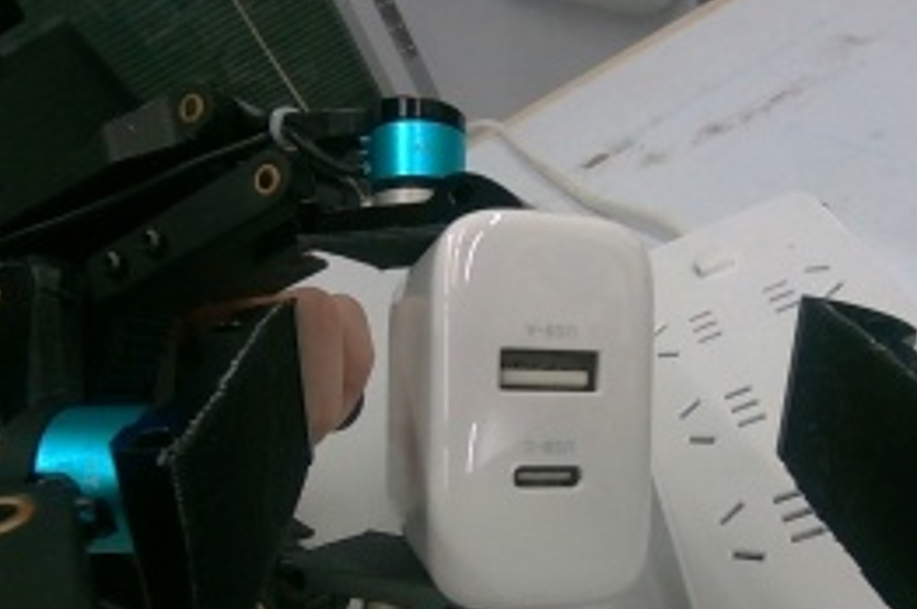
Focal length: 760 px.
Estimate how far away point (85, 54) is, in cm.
149.7
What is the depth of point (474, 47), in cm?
171.9
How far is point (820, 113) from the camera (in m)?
0.383
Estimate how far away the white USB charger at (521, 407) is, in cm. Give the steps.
Actual size ≈ 4.4 cm
Edges: (521, 211), (521, 607)
Size in pixels = 607 - 211 = 396 px
Depth = focal length · actual size / size in pixels = 760 · 4.4 / 396 = 8.4 cm
